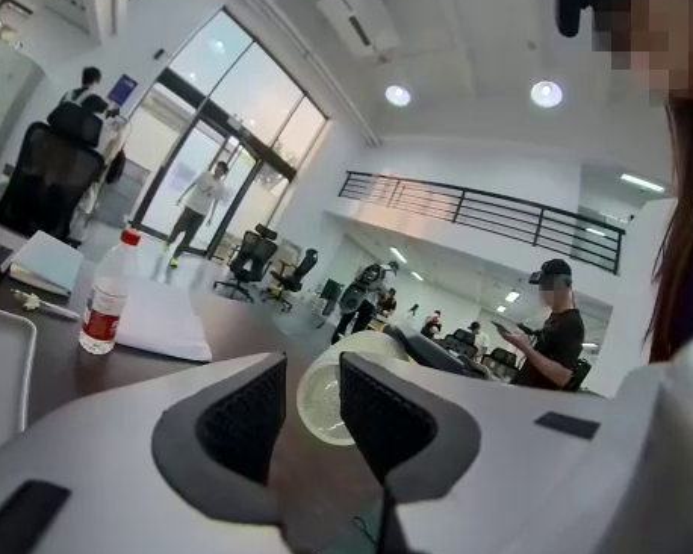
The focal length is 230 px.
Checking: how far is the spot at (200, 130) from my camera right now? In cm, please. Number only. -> 289.3
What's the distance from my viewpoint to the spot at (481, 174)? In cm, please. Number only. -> 392.1
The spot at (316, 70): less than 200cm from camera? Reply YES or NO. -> NO
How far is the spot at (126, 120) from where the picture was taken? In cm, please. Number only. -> 166.5
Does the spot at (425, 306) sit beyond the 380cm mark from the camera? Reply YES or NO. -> YES
